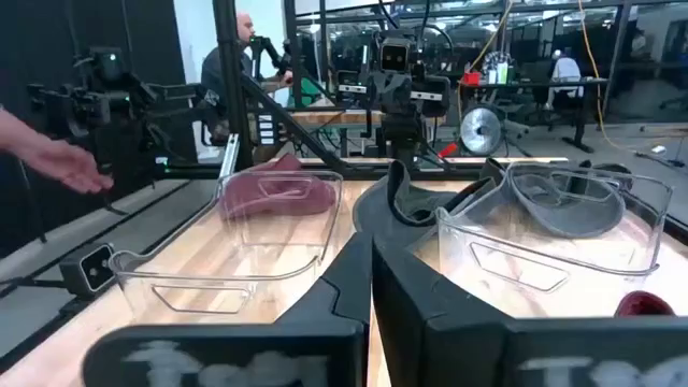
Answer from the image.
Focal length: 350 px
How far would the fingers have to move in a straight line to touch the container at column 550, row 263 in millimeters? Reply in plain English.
The container at column 550, row 263 sits 417 mm from the gripper's fingertips.
